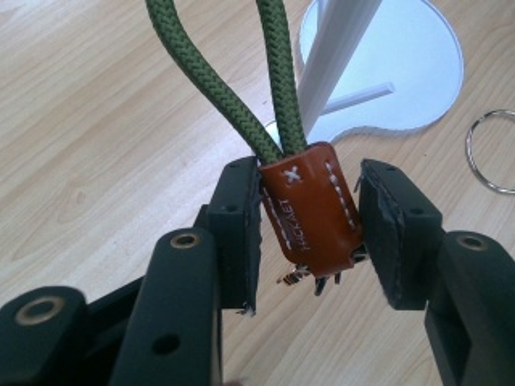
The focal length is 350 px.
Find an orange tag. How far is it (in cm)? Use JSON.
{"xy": [309, 208], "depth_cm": 10.2}
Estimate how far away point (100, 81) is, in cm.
29.5
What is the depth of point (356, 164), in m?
0.32
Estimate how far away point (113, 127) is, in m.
0.29
